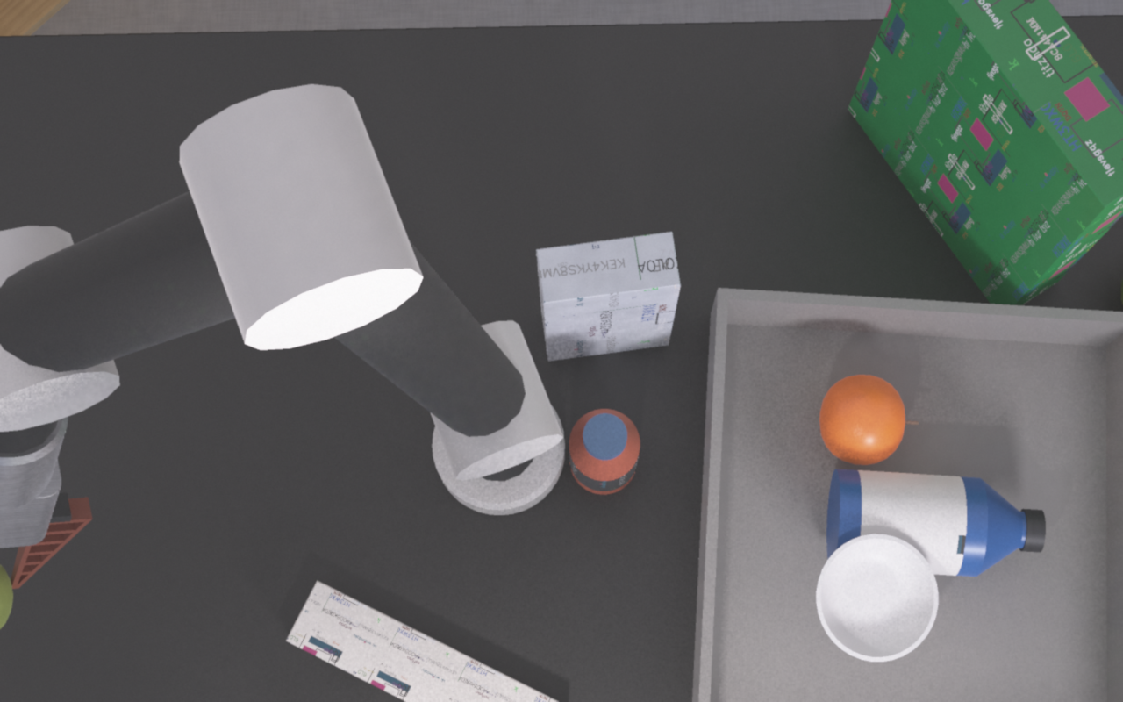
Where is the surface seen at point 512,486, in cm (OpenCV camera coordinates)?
(-3.5, 9.6, 129.6)

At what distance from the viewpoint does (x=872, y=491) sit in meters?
1.258

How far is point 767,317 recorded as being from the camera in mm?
1327

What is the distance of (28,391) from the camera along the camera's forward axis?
2.832 feet

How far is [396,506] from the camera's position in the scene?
1329 millimetres

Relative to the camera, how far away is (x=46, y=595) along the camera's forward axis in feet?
4.322

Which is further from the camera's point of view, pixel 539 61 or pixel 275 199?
pixel 539 61

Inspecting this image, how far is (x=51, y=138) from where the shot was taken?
4.580 ft

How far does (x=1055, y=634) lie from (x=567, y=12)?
1.298 metres

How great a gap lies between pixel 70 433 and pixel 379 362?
1.819ft

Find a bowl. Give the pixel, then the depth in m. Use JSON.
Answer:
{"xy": [876, 598], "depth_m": 1.255}

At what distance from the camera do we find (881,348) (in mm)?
1348

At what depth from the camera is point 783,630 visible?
4.275 ft

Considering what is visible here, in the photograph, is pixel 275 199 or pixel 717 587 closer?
pixel 275 199

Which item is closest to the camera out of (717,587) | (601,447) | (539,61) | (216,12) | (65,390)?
(65,390)

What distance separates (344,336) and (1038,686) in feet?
2.292

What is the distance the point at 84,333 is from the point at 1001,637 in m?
0.750

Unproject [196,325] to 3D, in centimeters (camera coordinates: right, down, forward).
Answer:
(-15.3, -1.1, 76.5)
